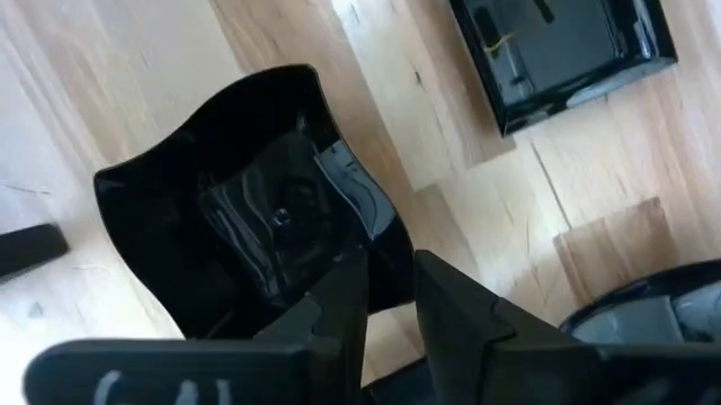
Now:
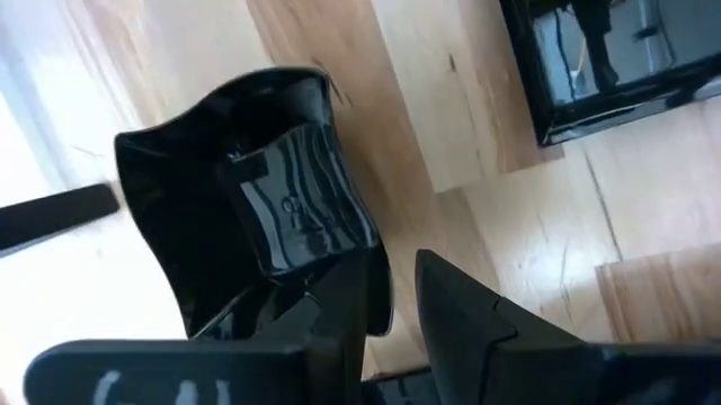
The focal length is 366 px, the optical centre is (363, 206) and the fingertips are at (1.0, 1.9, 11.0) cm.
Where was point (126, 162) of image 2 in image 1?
[107, 199]
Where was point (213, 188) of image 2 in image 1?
[192, 217]
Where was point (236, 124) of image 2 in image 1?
[225, 137]
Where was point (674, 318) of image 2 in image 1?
[615, 273]
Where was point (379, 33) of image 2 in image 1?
[352, 54]
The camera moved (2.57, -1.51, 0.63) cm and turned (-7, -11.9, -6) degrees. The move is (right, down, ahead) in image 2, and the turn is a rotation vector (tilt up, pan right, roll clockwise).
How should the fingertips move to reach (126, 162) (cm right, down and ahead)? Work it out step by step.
Same point in image 1: (107, 199)
Lens distortion: small
Corrected for the turn = (107, 199) rotated by (7, 11.9, 6) degrees = (209, 137)
Shift in x = 209 - 126 = 83 px
Pixels from centre = 209 - 363 = -154 px
Depth = (focal length · move right - pixels from centre · move ahead) / shift = (366 · 2.57 - (-154) · 0.63) / 83 = (940.62 - (-97.02)) / 83 = 1037.64 / 83 = 12.5 cm
Right of the camera = (x - centre x) · depth / focal length = (126 - 363) · 12.5 / 366 = -8.1 cm
Down from the camera = (y - centre y) · depth / focal length = (162 - 206) · 12.5 / 366 = -1.5 cm
From the fingertips = (right, down, depth) - fingertips = (-8.1, -1.5, 12.5) - (1.0, 1.9, 11.0) = (-9.1, -3.4, 1.5) cm
Between the fingers? no
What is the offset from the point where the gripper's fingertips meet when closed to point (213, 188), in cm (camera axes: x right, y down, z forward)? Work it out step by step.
Same point in image 1: (192, 217)
Lens distortion: small
Corrected for the turn = (192, 217) rotated by (7, 11.9, 6) degrees = (279, 160)
Shift in x = 279 - 213 = 66 px
Pixels from centre = 279 - 363 = -84 px
Depth = (focal length · move right - pixels from centre · move ahead) / shift = (366 · 2.57 - (-84) · 0.63) / 66 = (940.62 - (-52.92)) / 66 = 993.54 / 66 = 15.1 cm
Right of the camera = (x - centre x) · depth / focal length = (213 - 363) · 15.1 / 366 = -6.2 cm
Down from the camera = (y - centre y) · depth / focal length = (188 - 206) · 15.1 / 366 = -0.7 cm
From the fingertips = (right, down, depth) - fingertips = (-6.2, -0.7, 15.1) - (1.0, 1.9, 11.0) = (-7.2, -2.6, 4.1) cm
Between the fingers? no
